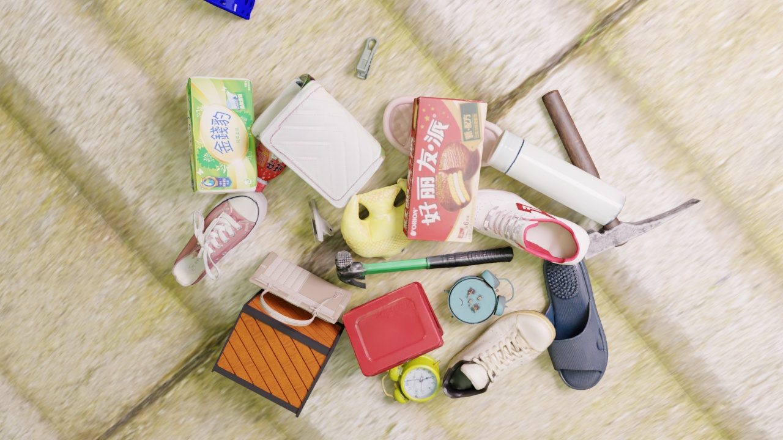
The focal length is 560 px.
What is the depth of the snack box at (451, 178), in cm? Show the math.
Edges: (451, 99), (437, 240)
Real size across the line of sight ≈ 23.8 cm
Apparent size = sqrt((451 - 437)^2 + (240 - 99)^2) = 142 px
Distance = focal length * real size / apparent size = 560 * 23.8 / 142 = 93.9 cm
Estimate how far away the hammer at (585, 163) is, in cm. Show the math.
Edges: (554, 90), (598, 254)
Real size across the line of sight ≈ 29.7 cm
Apparent size = sqrt((598 - 554)^2 + (254 - 90)^2) = 170 px
Distance = focal length * real size / apparent size = 560 * 29.7 / 170 = 97.8 cm
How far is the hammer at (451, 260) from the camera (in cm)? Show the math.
Edges: (335, 266), (509, 261)
Real size across the line of sight ≈ 31.4 cm
Apparent size = sqrt((509 - 335)^2 + (266 - 261)^2) = 174 px
Distance = focal length * real size / apparent size = 560 * 31.4 / 174 = 101.1 cm
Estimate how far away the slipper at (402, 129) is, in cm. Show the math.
Edges: (383, 113), (495, 150)
Real size across the line of sight ≈ 20.7 cm
Apparent size = sqrt((495 - 383)^2 + (150 - 113)^2) = 118 px
Distance = focal length * real size / apparent size = 560 * 20.7 / 118 = 98.2 cm
